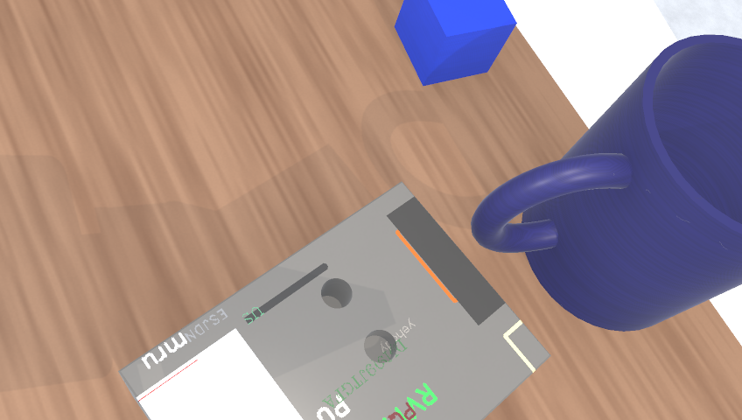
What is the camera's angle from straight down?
28 deg

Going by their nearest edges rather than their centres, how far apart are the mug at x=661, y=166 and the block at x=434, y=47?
5 centimeters

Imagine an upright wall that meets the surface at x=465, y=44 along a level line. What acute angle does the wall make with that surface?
0 deg

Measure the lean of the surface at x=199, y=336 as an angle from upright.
90 deg

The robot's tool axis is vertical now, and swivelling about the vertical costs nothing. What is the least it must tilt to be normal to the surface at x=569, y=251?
90 deg

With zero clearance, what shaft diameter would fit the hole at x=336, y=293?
1 centimeter

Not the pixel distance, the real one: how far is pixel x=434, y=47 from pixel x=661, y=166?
11 centimeters

